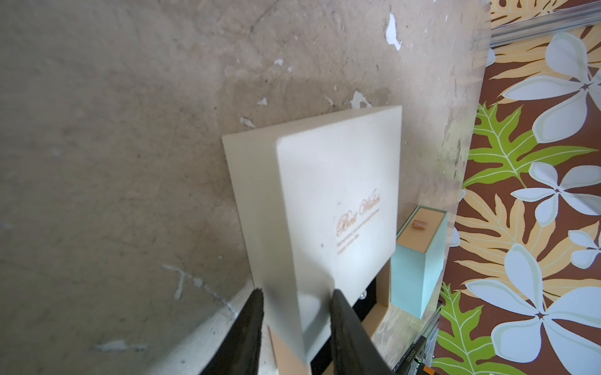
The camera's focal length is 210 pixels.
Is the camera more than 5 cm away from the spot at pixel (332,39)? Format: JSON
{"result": true}

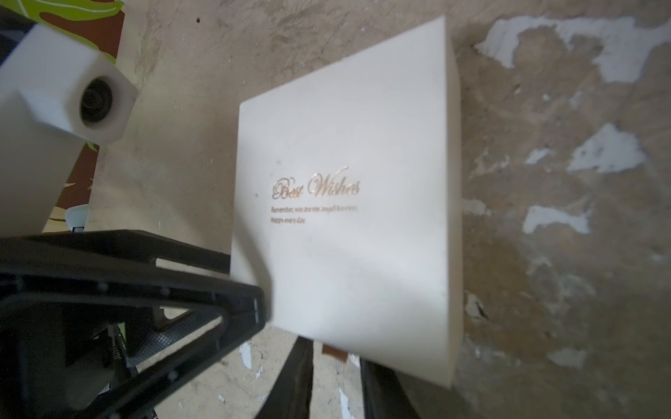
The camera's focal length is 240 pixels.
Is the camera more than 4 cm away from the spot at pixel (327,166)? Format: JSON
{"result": true}

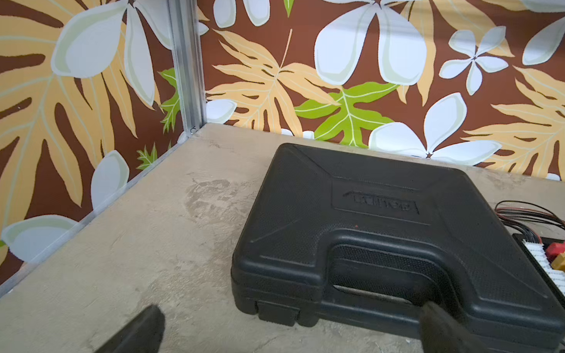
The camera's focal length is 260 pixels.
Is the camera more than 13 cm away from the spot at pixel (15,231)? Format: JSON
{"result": true}

